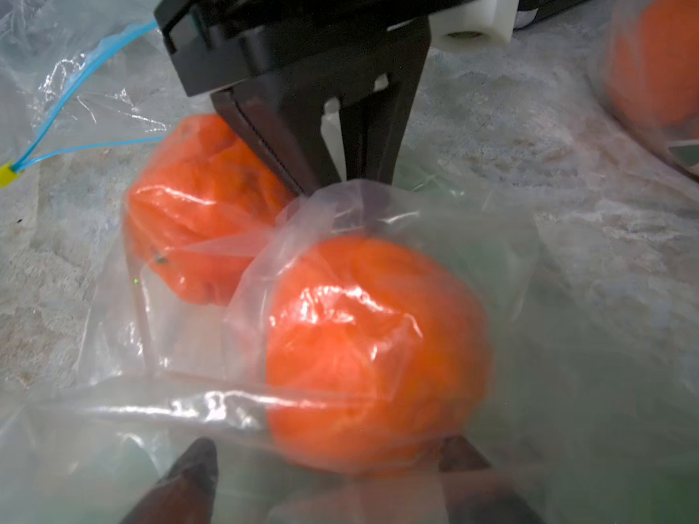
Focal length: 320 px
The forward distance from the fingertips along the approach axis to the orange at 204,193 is 5.1 centimeters.
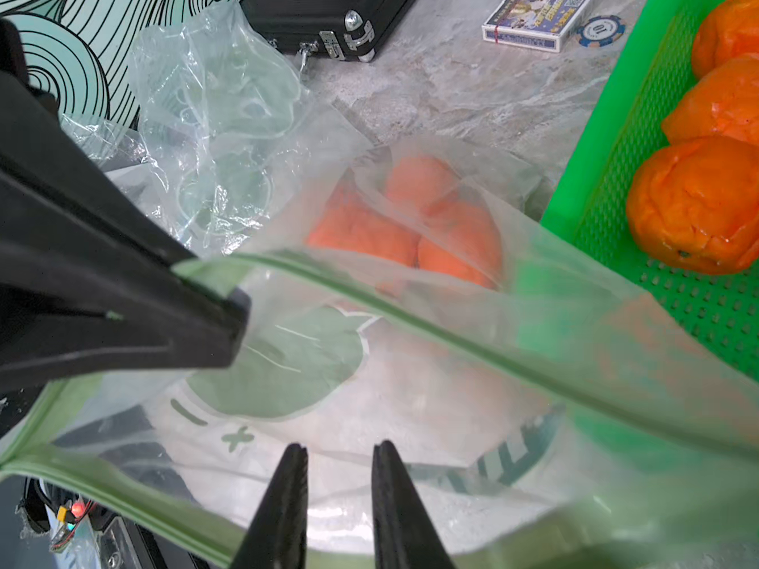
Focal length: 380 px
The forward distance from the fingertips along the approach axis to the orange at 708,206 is 14.3 centimeters.
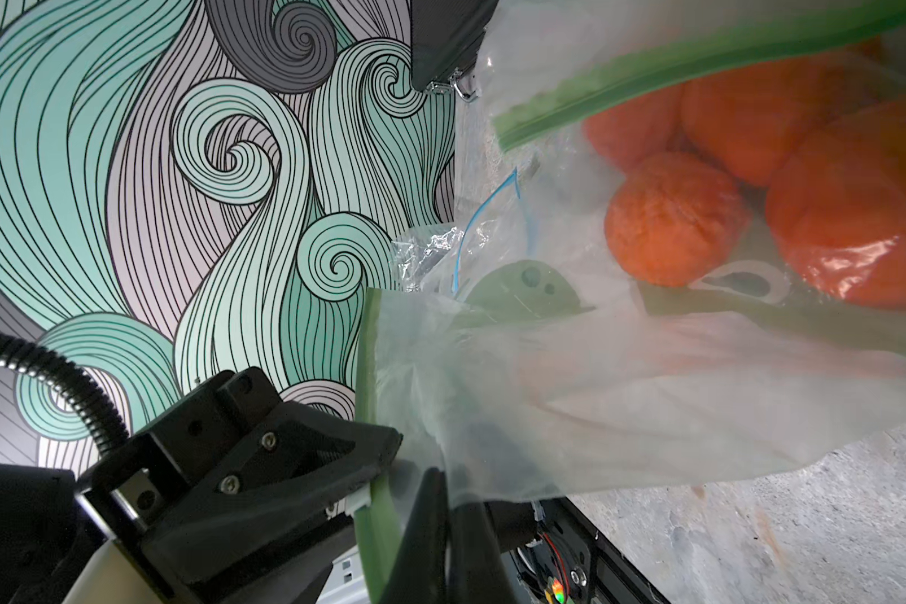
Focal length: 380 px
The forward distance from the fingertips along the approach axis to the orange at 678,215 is 12.2 centimeters.
